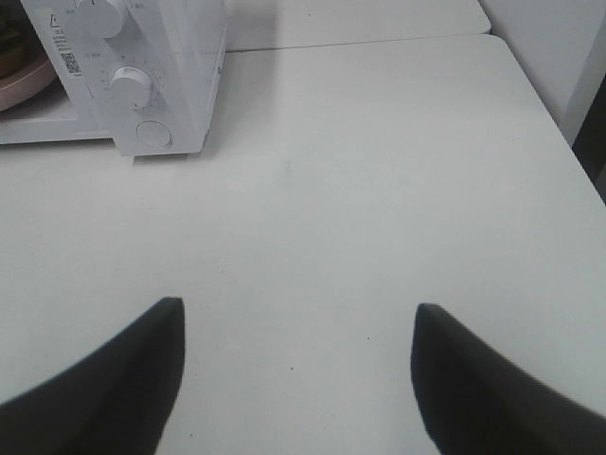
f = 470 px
Question: On screen, must the round button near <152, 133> move down or up to reach the white knob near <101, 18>?
Answer: up

Question: Which way — left or right — should the gripper slide to line up with the white knob?
Answer: left

Question: Is the Euclidean distance from the gripper fingertips to the microwave near <125, 71> at most 20cm?
Answer: no

Question: Tell me: right or left, which way does the round button have to move to be centred across the width of the photo?
Answer: right

Question: Does 30cm of forward motion undershoot the round button, in terms of where the gripper's fingertips end up?
Answer: yes

